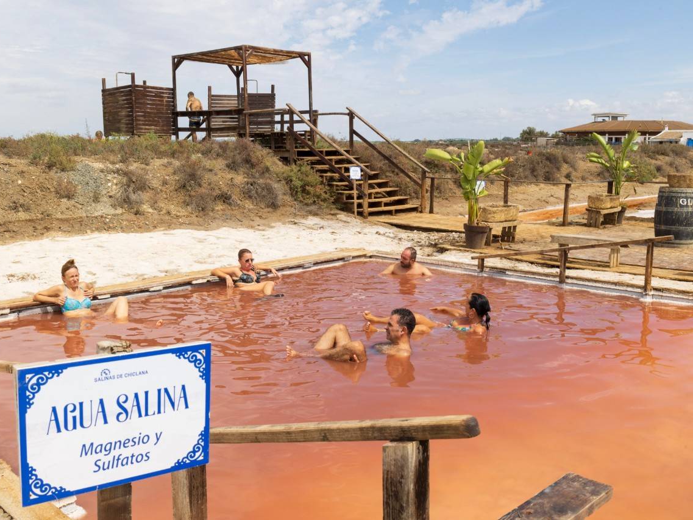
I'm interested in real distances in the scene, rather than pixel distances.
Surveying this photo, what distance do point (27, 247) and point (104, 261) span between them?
1.64 metres

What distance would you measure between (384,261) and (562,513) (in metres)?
9.96

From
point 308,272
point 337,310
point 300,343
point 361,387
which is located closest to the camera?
point 361,387

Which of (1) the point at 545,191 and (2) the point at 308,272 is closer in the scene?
(2) the point at 308,272

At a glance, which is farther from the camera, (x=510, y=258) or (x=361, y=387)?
(x=510, y=258)

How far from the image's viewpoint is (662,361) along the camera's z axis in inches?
258

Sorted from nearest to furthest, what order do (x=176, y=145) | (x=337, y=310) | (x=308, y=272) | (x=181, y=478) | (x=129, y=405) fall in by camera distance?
(x=129, y=405)
(x=181, y=478)
(x=337, y=310)
(x=308, y=272)
(x=176, y=145)

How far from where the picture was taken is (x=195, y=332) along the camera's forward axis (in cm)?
763

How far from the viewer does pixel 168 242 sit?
12495mm

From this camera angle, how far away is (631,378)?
610 cm

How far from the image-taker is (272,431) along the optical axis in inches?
96.1

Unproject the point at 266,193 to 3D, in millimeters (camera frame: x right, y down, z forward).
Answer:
(-2050, -1695, 16708)

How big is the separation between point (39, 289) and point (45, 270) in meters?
0.94

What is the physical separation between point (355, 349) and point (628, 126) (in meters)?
63.5

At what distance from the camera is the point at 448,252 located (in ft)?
40.8

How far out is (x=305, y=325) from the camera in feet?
26.2

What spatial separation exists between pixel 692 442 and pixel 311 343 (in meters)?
3.88

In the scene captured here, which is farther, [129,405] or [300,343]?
[300,343]

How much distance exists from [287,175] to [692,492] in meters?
14.9

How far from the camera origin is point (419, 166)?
18115 mm

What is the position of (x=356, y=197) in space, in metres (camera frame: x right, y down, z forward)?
(0.28, -1.68, 17.51)

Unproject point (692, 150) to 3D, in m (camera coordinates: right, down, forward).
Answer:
(22.79, -7.20, 42.55)

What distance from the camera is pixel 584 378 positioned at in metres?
6.10
